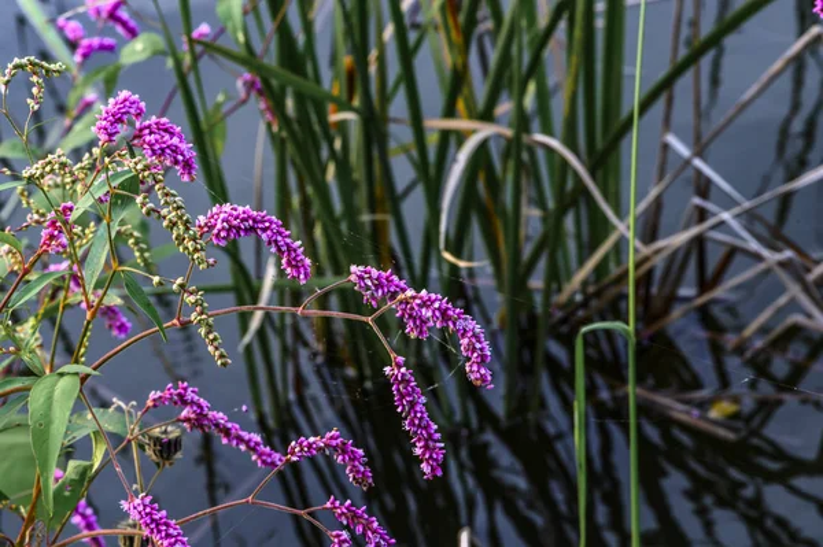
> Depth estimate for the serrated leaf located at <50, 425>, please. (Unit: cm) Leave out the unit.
67.8
